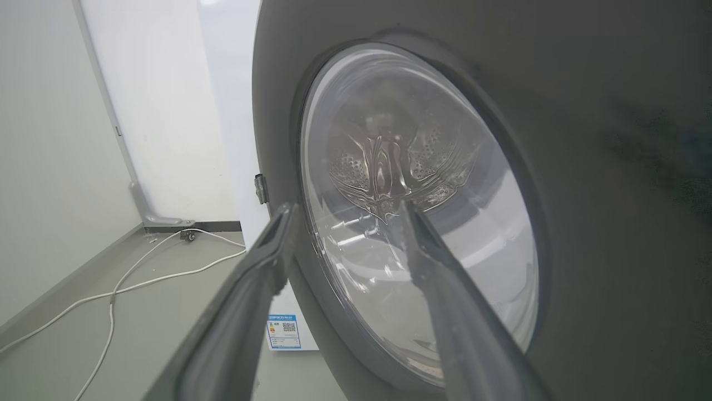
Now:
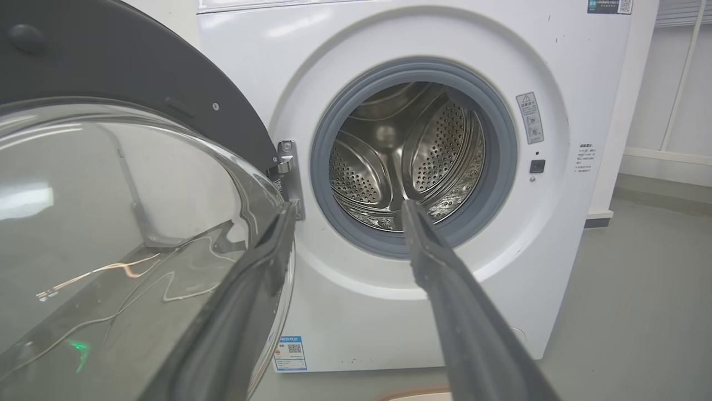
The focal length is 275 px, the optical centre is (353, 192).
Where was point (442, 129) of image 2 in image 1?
[440, 119]
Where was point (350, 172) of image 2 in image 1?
[349, 158]
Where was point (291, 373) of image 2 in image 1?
[285, 351]
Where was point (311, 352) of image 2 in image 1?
[304, 331]
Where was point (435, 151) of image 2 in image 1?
[433, 140]
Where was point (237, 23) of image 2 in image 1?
[239, 5]
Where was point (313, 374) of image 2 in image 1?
[306, 352]
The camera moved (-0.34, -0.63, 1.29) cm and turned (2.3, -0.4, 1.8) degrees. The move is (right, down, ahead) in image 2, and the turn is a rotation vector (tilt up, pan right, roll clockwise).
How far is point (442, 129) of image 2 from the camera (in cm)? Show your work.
Match in image 1: (440, 119)
Lens distortion: small
With the camera's turn undone = (440, 119) rotated by (-2.3, 0.4, -1.8) degrees = (439, 128)
Disparity in x = 439 - 442 = -3 px, too small to triangulate
Depth ~ 81.4 cm
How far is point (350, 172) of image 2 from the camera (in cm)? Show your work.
Match in image 1: (349, 158)
Lens distortion: small
With the camera's turn undone = (349, 158) rotated by (-2.3, 0.4, -1.8) degrees = (350, 169)
Disparity in y = 169 - 172 = -3 px, too small to triangulate
Depth ~ 84.9 cm
